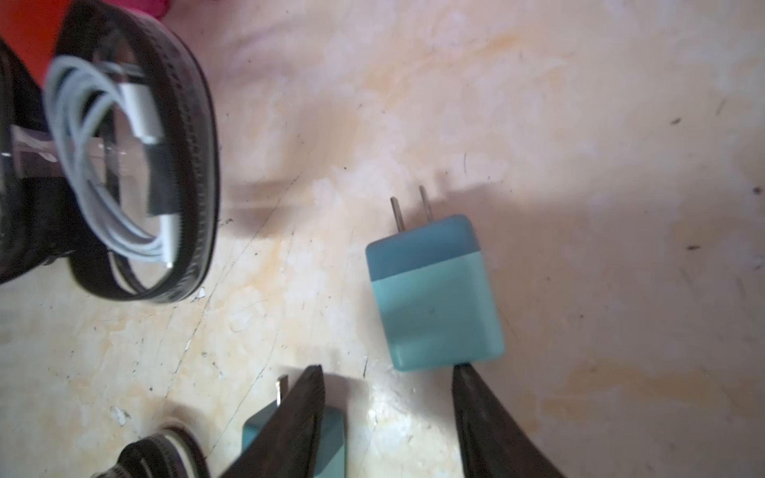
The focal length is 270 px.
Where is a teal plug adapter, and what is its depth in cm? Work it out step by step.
Location: (431, 289)
Opposite edges: (373, 293), (484, 264)
Size in the image = √((484 - 373)² + (293 - 264)²) = 115 px
Physical size ≈ 4.0 cm
Distance = focal length · physical size / size in the image = 270 · 4.0 / 115 = 9.4 cm
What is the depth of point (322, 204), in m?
0.144
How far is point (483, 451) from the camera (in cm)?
6.6
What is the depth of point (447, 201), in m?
0.120
